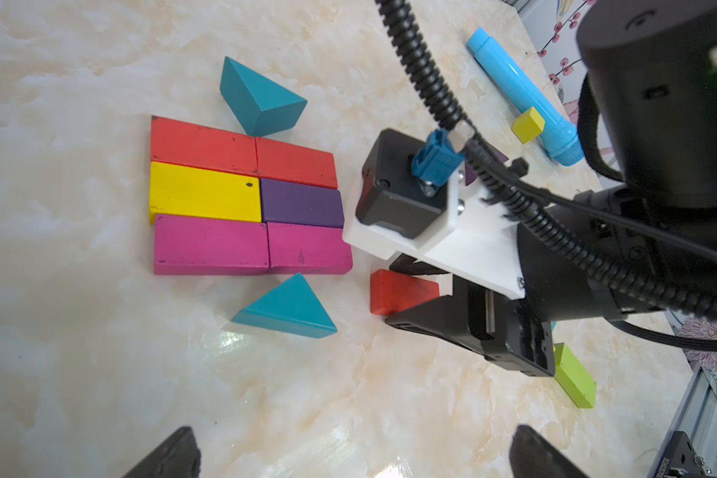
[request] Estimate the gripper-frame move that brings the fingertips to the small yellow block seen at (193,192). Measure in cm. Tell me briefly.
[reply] Estimate: 9.4cm to the left, 3.8cm up and 12.1cm forward.
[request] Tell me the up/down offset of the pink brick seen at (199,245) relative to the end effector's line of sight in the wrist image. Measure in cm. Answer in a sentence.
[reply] That's 1.6cm up, gripper frame.
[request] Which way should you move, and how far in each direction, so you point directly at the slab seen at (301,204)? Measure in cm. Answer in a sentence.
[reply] It needs 3.8cm to the left and 2.2cm up.
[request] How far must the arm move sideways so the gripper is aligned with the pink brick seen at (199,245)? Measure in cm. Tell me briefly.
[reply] Close to 8.7cm to the left.
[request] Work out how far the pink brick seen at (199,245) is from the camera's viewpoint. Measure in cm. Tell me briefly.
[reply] About 17.8cm from the camera.
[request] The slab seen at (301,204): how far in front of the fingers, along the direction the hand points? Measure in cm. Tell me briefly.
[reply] 15.3cm ahead.
